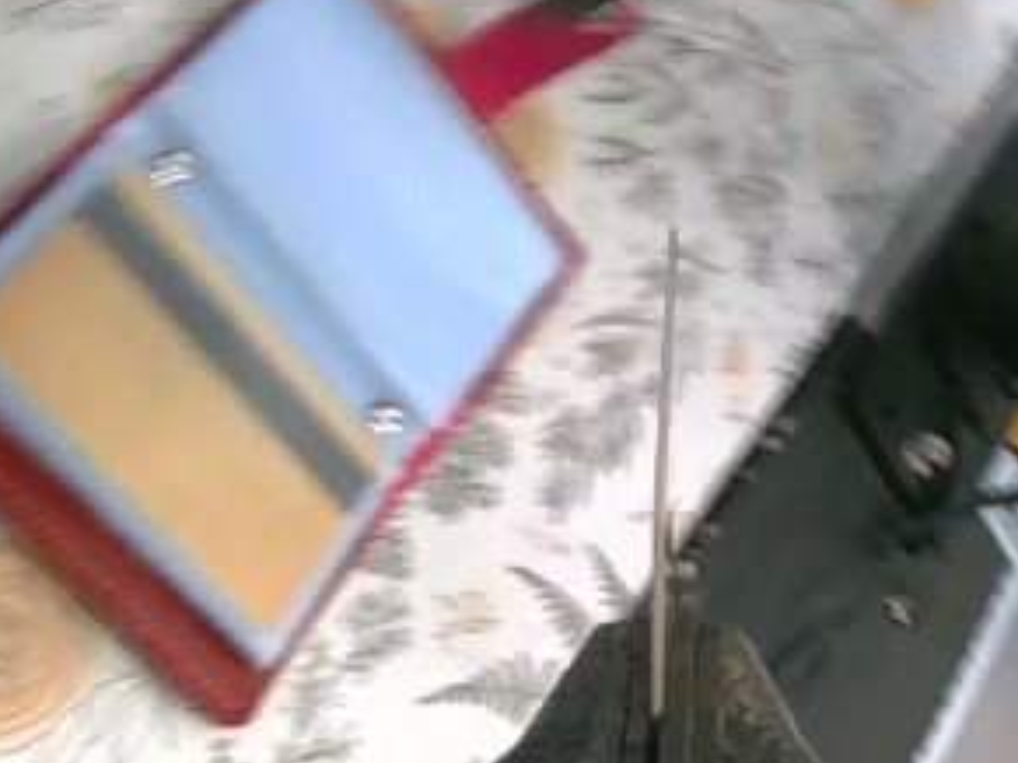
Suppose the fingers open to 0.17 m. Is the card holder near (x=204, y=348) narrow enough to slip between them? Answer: Yep.
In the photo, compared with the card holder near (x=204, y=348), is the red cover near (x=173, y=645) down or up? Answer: Down.
